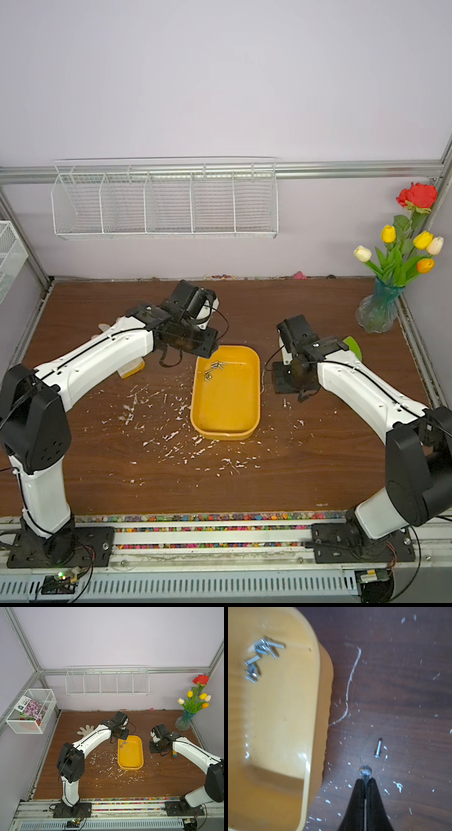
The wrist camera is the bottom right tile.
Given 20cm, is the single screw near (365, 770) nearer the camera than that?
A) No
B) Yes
B)
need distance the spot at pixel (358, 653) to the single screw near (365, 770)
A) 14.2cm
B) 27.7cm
A)
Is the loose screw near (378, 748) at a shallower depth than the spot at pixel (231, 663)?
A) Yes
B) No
A)
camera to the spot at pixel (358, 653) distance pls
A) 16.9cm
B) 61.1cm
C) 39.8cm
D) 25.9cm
A)
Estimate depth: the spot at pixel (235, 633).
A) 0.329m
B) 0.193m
B)
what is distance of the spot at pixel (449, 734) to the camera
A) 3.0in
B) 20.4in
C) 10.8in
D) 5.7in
D)
